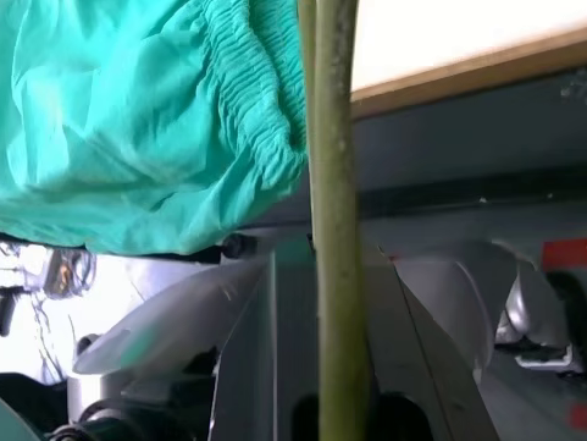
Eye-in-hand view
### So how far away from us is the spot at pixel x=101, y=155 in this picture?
22.2 centimeters

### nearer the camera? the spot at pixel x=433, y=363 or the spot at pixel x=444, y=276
the spot at pixel x=433, y=363

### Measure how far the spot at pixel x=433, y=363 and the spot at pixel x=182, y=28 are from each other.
17.6 centimeters

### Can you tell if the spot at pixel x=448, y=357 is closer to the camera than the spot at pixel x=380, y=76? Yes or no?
yes

